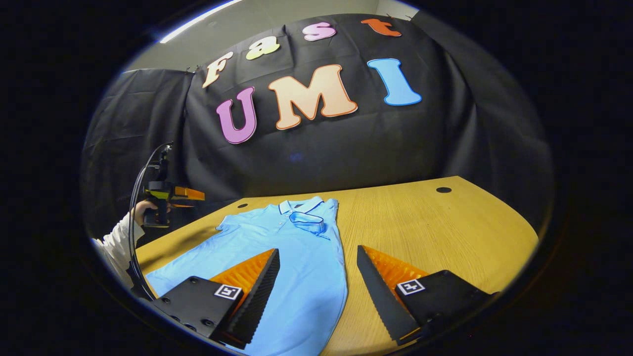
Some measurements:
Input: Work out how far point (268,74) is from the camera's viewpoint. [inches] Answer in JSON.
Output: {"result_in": 23.3}
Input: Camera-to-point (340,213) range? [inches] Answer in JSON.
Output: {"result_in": 17.6}
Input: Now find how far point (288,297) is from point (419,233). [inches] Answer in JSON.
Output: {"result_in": 10.7}
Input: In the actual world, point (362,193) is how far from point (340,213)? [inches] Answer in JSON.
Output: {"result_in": 7.0}
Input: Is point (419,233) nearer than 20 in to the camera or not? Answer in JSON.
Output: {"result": true}
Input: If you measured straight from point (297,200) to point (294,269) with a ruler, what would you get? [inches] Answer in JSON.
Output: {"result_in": 17.2}
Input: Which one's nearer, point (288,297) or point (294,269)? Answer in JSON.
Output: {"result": "point (288,297)"}
